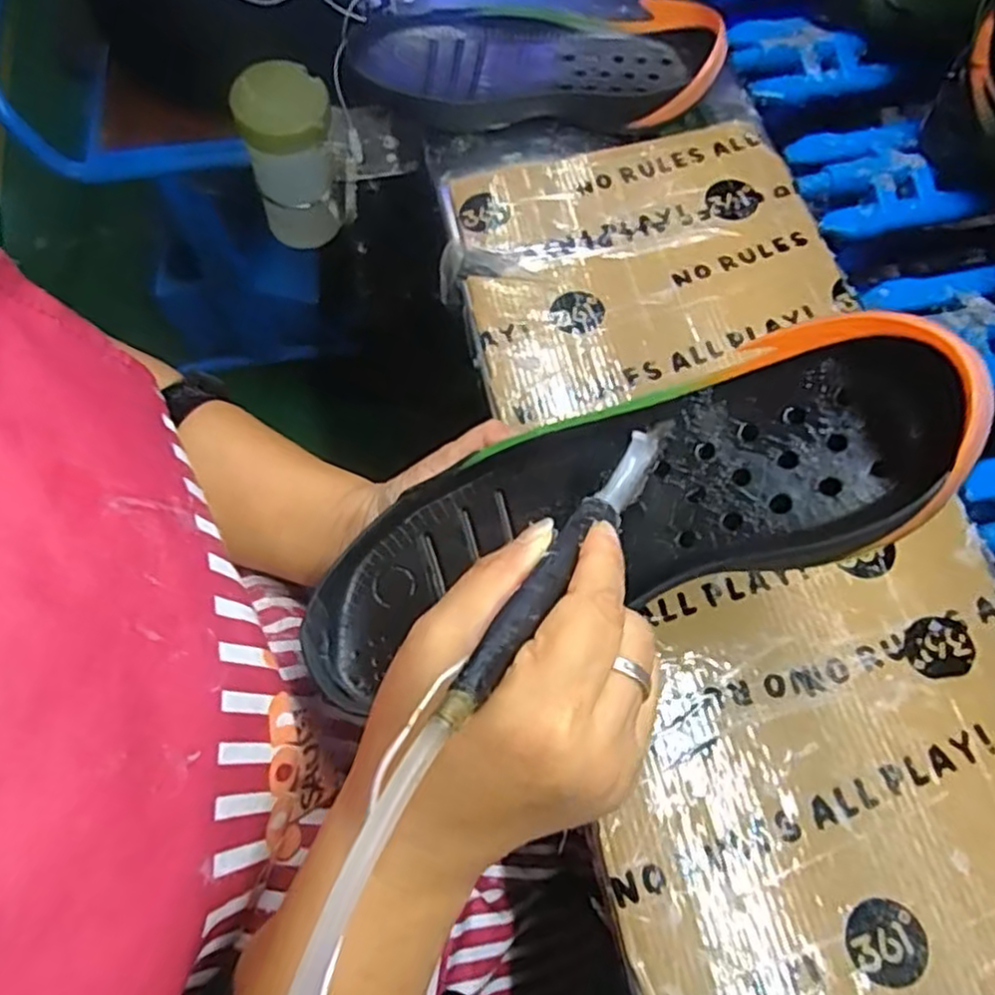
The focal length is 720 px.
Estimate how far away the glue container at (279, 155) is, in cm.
61.1
